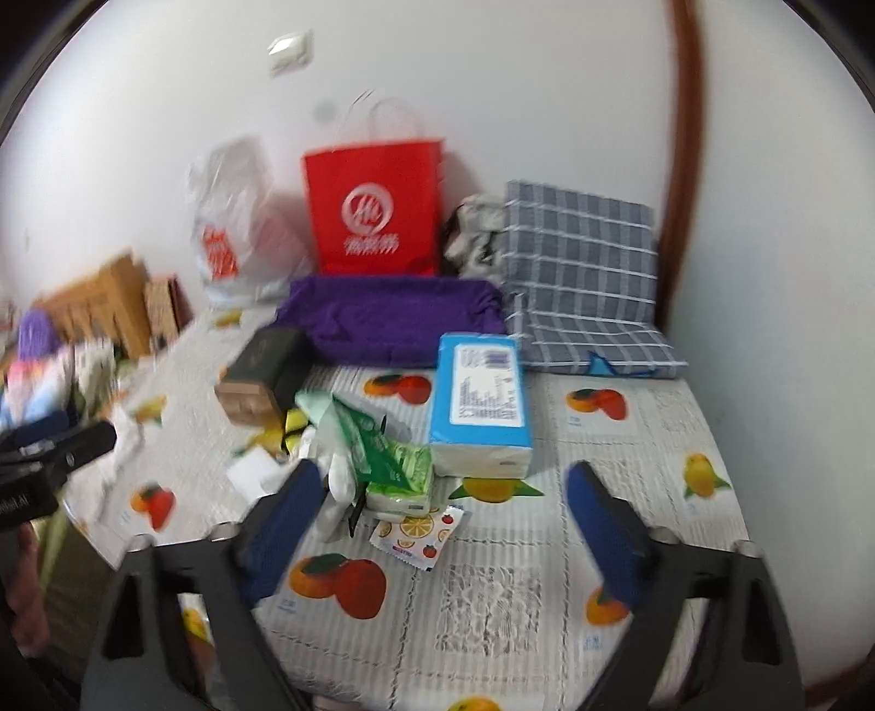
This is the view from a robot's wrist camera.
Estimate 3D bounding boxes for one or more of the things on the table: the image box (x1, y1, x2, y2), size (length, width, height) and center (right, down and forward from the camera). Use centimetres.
- blue white box: [429, 334, 532, 479], [14.8, 8.6, 6.0], [4.1, 5.1, 34.1] cm

